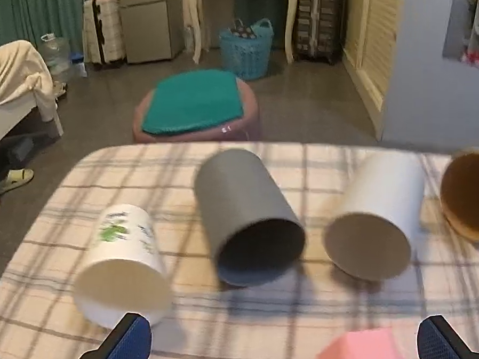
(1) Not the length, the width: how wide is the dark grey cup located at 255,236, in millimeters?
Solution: 62 mm.
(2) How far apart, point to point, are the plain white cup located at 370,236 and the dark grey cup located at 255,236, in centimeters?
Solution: 9.7 cm.
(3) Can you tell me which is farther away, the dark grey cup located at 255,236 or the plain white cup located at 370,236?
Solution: The dark grey cup.
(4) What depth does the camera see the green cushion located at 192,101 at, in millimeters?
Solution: 602 mm.
